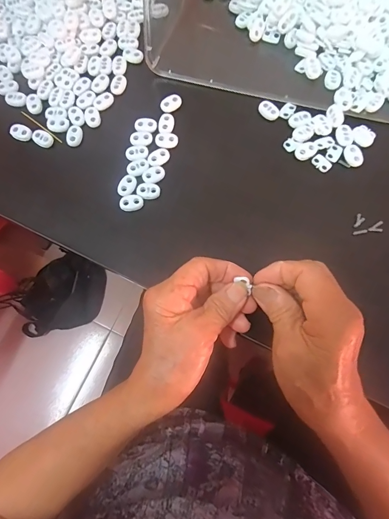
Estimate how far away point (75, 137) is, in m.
0.33
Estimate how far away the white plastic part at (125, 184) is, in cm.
31.7
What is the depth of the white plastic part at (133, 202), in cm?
31.5
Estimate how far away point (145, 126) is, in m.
0.33
